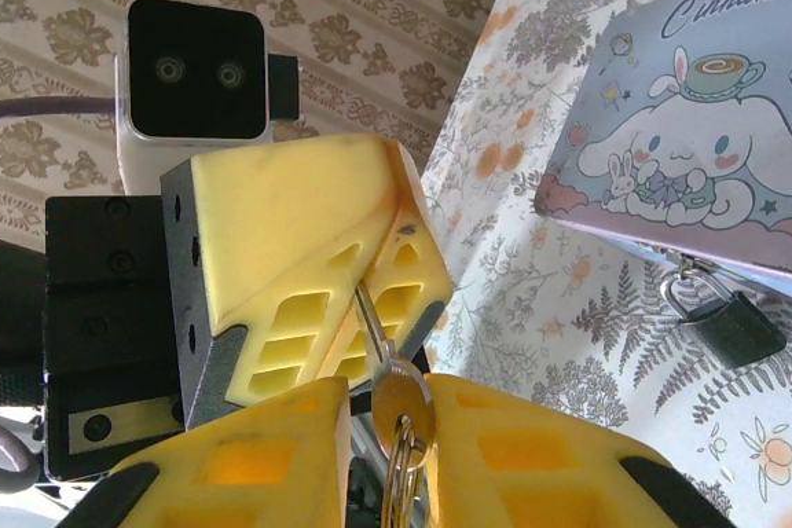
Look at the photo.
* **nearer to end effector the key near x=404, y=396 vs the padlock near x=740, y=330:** key
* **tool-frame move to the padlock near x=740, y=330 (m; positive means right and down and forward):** [0.157, 0.079, 0.115]
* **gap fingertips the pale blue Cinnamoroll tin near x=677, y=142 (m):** 0.201
